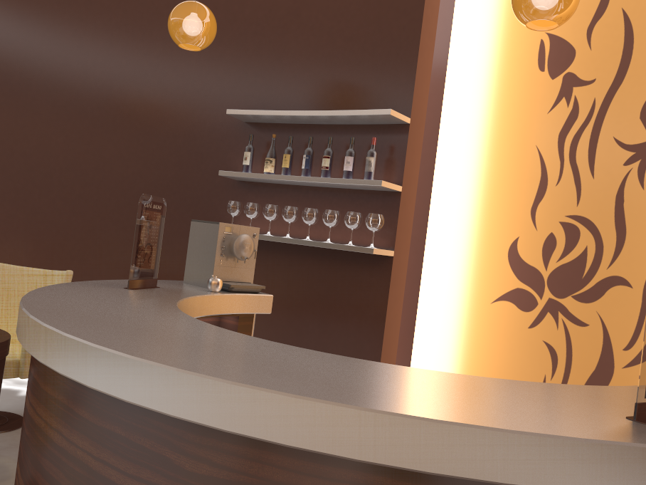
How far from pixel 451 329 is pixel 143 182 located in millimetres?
2657

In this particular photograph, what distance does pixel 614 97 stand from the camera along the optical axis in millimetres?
3920

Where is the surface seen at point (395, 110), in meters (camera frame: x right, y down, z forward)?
(0.48, -0.87, 4.16)

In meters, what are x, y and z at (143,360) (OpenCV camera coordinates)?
(-0.38, 0.25, 1.35)

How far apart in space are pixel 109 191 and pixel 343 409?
172 inches

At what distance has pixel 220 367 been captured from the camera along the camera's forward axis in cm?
136

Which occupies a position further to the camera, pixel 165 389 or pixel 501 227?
pixel 501 227

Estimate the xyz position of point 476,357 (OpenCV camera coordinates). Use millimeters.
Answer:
(1085, 810, 4463)

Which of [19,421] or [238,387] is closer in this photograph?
[238,387]

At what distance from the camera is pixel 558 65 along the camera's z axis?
4.21 meters

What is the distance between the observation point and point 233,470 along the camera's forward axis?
1289mm

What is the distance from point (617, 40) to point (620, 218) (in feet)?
3.70

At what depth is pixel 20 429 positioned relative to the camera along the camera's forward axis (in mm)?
4010

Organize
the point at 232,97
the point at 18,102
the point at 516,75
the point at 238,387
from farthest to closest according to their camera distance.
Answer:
the point at 18,102, the point at 232,97, the point at 516,75, the point at 238,387

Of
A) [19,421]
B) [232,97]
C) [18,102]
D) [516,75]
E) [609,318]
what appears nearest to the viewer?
[609,318]

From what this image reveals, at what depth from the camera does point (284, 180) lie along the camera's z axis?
432 centimetres

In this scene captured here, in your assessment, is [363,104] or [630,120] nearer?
[630,120]

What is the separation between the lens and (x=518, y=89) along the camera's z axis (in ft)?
14.5

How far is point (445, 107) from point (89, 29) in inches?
117

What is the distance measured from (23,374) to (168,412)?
9.92 feet

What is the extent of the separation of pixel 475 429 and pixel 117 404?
2.66 ft

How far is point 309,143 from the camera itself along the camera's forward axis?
14.3 feet

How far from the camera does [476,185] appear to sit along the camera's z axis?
4598mm
